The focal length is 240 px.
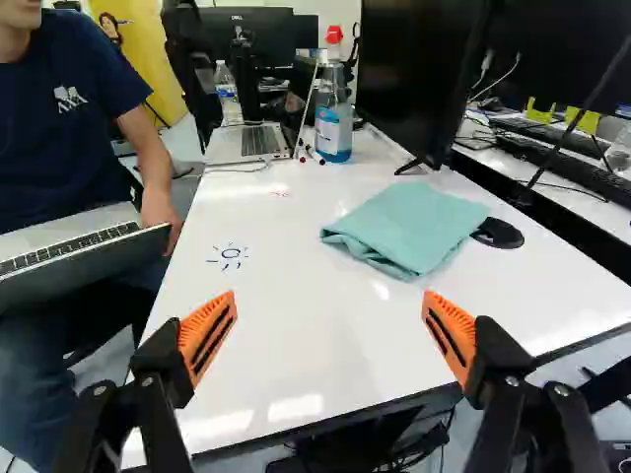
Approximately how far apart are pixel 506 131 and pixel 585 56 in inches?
14.02

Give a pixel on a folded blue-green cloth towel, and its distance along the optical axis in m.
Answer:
(409, 229), 0.367 m

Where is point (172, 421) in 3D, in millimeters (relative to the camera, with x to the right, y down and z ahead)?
(-57, 66, 87)

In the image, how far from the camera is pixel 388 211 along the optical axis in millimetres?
415

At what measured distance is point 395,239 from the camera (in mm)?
344

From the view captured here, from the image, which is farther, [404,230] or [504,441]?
[404,230]

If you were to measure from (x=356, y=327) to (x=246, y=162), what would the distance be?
52.3 cm

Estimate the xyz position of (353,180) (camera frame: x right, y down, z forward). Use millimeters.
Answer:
(65, -147, 533)

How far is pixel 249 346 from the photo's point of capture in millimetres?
239

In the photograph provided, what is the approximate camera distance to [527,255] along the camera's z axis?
1.131 ft

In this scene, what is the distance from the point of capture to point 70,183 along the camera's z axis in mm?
456

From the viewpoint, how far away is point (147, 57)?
2.92m

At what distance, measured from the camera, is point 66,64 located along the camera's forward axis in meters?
0.39

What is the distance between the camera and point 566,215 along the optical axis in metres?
0.43

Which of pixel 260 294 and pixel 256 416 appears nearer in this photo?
pixel 256 416

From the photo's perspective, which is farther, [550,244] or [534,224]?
[534,224]

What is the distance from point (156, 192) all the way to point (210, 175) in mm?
119

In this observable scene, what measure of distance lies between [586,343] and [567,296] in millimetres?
62
